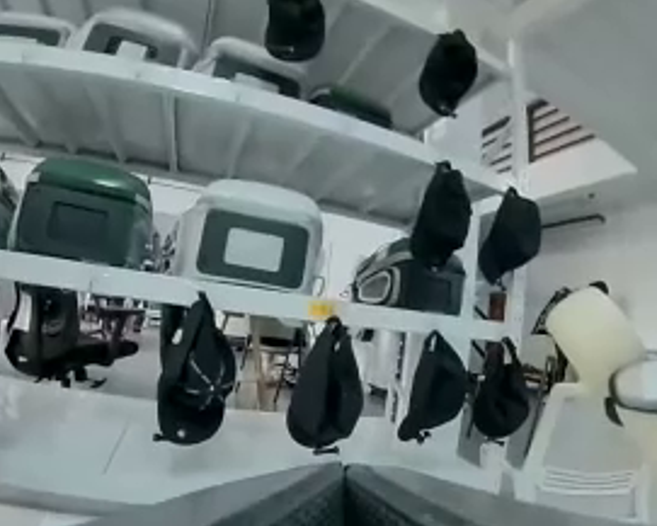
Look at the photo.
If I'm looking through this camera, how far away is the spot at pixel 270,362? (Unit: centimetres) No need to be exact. Estimated at 323 centimetres.
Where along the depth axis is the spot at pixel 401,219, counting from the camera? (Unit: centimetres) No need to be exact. Somewhere near 149 centimetres.
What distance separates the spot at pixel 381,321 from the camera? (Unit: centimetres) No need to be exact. About 79 centimetres.
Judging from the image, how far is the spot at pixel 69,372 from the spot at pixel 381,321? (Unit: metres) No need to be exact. The distance is about 1.47 metres.
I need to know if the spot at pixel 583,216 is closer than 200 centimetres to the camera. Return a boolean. false
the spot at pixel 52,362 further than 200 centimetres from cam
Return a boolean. false
